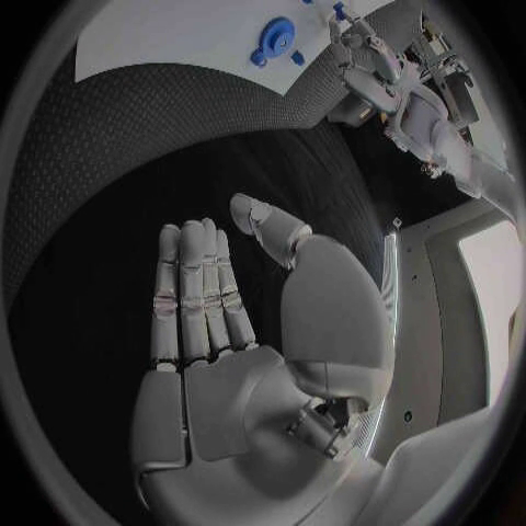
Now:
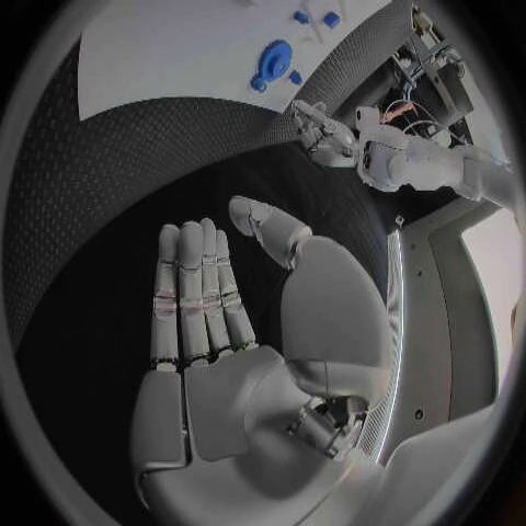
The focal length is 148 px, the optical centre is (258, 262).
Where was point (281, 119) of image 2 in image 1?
[281, 100]
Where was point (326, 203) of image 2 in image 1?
[325, 198]
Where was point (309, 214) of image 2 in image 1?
[309, 209]
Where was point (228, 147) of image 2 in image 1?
[226, 125]
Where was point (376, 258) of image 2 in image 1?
[372, 258]
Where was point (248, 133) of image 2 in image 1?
[247, 112]
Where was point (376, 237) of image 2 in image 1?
[373, 237]
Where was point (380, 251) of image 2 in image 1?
[377, 252]
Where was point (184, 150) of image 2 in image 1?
[179, 122]
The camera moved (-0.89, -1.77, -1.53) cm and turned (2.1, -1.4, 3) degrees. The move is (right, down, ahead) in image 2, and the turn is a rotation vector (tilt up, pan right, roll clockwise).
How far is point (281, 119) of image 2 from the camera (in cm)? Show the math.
Match in image 1: (281, 100)
Lens distortion: too large to triangulate
Depth by eye ≈ 32.7 cm
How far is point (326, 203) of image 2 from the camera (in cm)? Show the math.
Match in image 1: (325, 198)
Lens distortion: too large to triangulate
Depth by eye ≈ 124.8 cm
